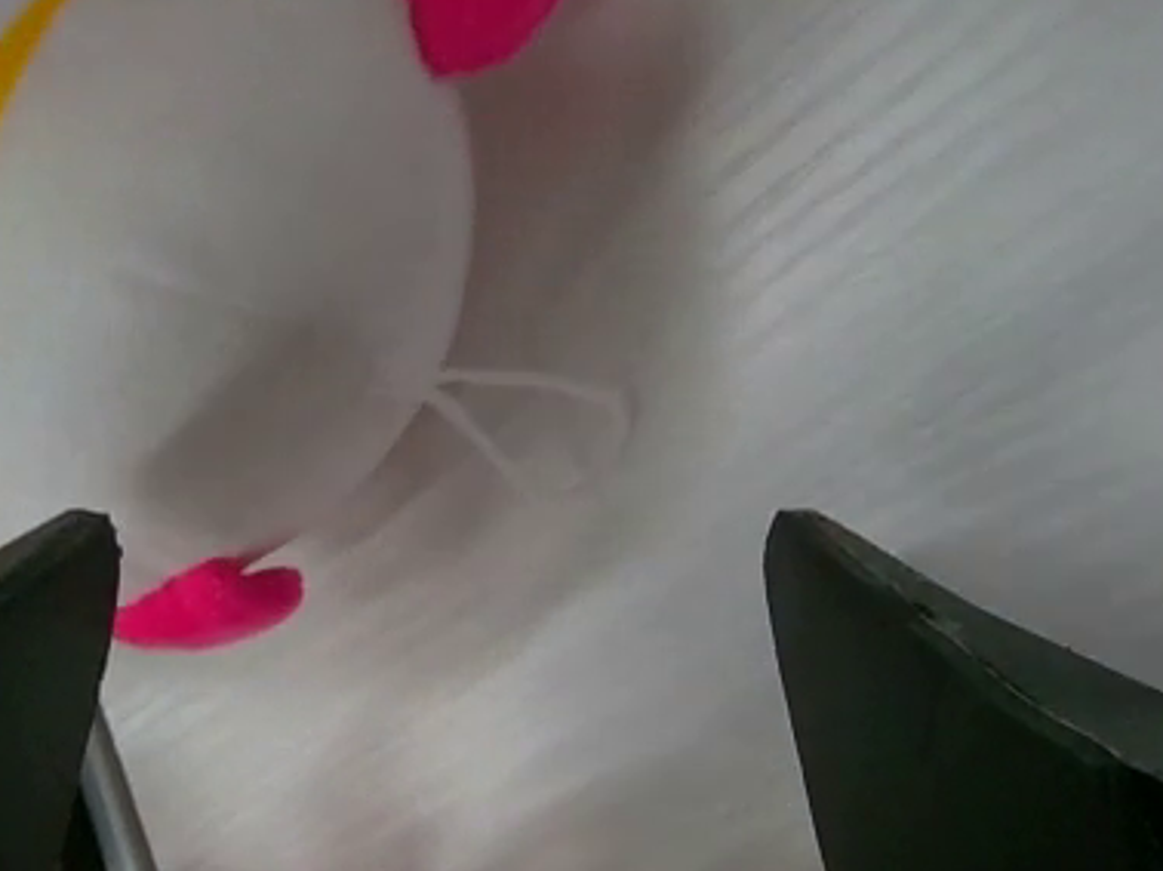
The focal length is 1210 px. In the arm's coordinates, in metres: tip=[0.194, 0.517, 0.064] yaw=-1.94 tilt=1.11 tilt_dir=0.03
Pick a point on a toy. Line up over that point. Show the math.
Toy: pixel (106, 176)
Where the gripper would land: (619, 527)
Gap right in the picture ≈ -0.028 m
Gap up in the picture ≈ 0.043 m
Picture right, in the arm's axes = (cos(yaw), sin(yaw)) = (cos(-1.94), sin(-1.94)) = (-0.361, -0.933)
Picture up, in the arm's axes = (-sin(yaw), cos(yaw)) = (0.933, -0.361)
Move = gap right * picture right + gap up * picture up = -0.028 * (-0.361, -0.933) + 0.043 * (0.933, -0.361) = (0.050, 0.011) m
New position = tip + move = (0.194, 0.517) + (0.050, 0.011) = (0.244, 0.528) m
Length of the move = sqrt(0.050^2 + 0.011^2) = 0.051 m
Lined up to begin with (within 0.02 m)? 0.051 >= 0.02, so no
